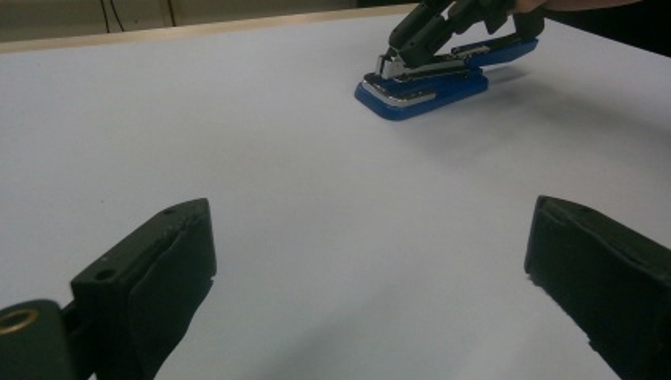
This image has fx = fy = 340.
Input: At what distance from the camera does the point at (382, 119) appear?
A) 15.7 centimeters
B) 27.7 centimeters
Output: B) 27.7 centimeters
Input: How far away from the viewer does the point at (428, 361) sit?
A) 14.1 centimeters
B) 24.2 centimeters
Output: A) 14.1 centimeters
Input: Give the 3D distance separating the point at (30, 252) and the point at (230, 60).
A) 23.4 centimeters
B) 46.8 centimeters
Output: A) 23.4 centimeters
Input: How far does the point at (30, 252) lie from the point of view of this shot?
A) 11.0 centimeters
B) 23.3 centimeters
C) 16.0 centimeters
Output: C) 16.0 centimeters
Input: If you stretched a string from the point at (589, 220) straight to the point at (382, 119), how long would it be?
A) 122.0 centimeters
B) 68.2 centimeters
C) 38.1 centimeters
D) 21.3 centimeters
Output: D) 21.3 centimeters
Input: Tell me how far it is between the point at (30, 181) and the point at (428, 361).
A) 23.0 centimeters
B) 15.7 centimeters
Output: A) 23.0 centimeters
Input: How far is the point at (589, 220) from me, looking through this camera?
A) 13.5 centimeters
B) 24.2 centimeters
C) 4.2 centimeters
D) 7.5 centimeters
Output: D) 7.5 centimeters
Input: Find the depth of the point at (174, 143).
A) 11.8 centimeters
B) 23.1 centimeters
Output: B) 23.1 centimeters
